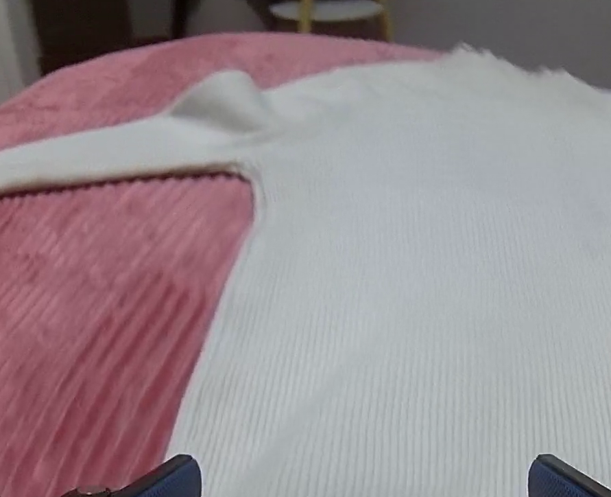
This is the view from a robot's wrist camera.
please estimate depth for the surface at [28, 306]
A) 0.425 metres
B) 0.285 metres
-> B
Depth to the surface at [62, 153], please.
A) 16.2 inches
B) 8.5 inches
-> A
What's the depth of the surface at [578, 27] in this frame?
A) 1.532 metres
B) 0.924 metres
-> A
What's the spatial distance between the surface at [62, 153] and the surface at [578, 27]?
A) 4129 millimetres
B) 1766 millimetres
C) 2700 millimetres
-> B
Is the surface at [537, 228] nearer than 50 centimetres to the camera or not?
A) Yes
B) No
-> A
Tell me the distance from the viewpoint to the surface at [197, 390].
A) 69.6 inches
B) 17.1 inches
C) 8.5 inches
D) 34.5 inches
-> C
